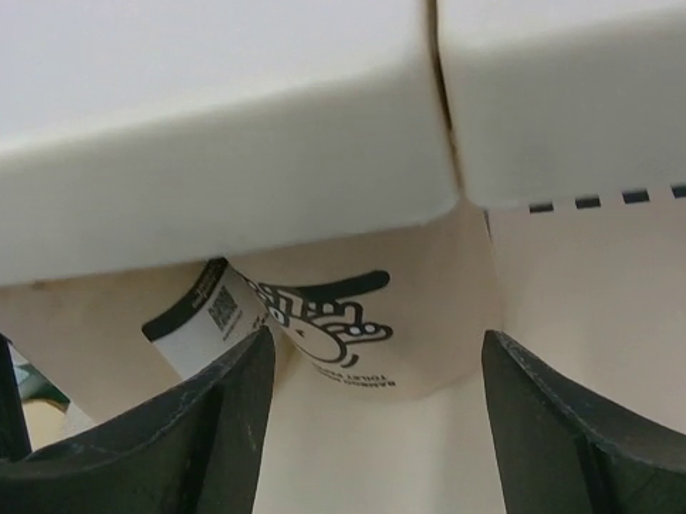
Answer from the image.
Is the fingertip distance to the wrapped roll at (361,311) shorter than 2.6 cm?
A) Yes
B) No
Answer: B) No
